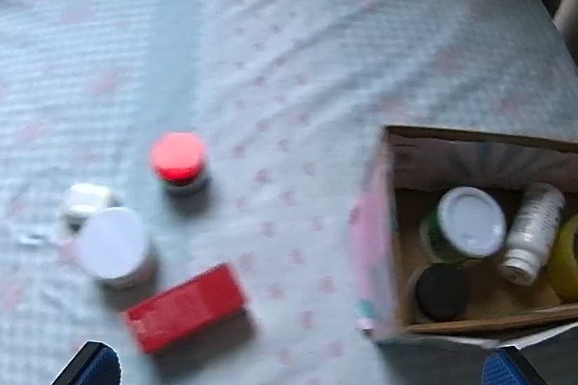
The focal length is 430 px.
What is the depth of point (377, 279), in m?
0.357
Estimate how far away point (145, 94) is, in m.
0.468
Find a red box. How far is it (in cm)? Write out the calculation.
Pixel: (188, 317)
Edge pixels: (173, 286), (196, 333)
Span in the image = √((196 - 173)² + (333 - 286)²) = 52 px
Real span ≈ 4.5 cm
Distance = focal length · real span / span in the image = 430 · 4.5 / 52 = 37.2 cm
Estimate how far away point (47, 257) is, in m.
0.387
